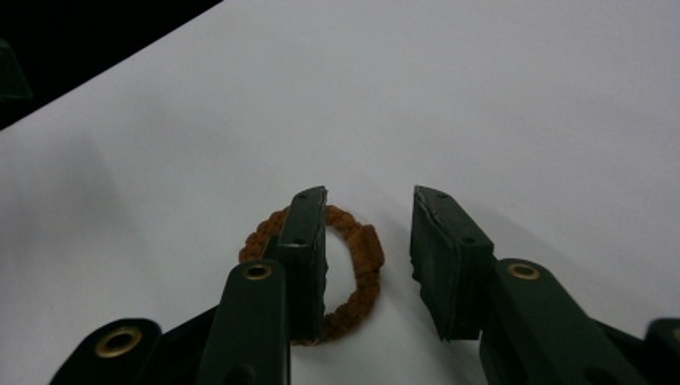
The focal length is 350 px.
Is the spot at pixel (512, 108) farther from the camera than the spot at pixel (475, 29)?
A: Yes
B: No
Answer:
B: No
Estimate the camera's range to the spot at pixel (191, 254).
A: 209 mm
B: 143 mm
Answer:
B: 143 mm
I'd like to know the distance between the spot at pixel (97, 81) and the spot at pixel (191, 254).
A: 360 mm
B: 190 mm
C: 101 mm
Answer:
B: 190 mm
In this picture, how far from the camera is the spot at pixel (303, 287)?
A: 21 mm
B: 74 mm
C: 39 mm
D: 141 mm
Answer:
B: 74 mm
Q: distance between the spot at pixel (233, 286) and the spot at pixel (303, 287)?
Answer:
16 mm
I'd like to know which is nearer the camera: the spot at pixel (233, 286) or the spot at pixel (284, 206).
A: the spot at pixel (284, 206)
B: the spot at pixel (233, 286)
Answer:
B: the spot at pixel (233, 286)
